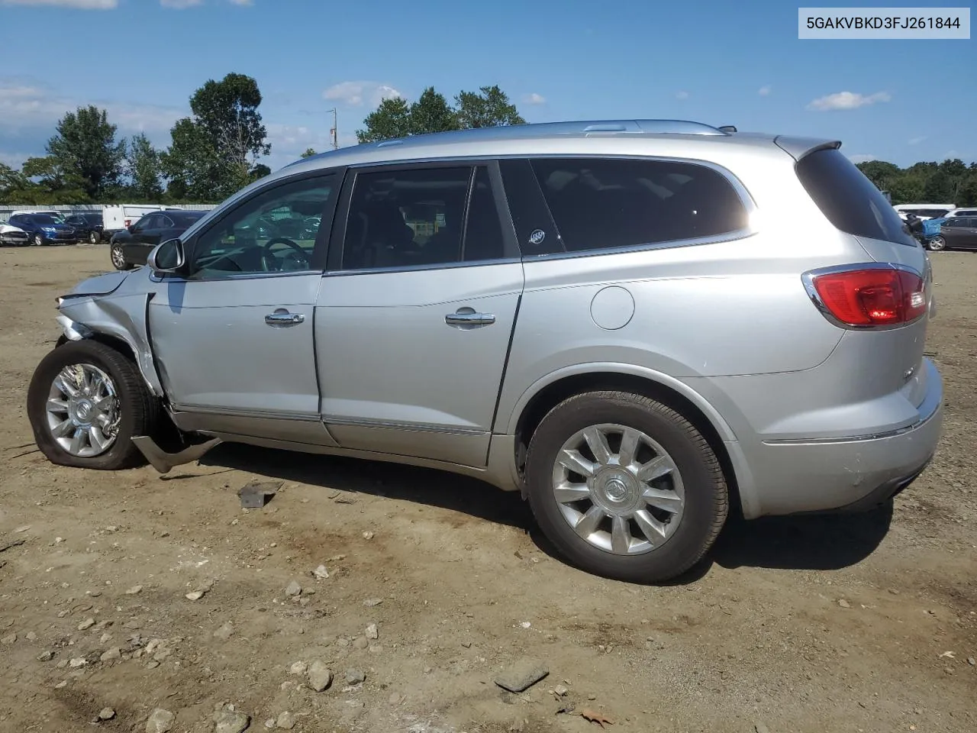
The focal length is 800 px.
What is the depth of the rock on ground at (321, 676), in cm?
274.8
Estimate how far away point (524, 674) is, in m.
2.777
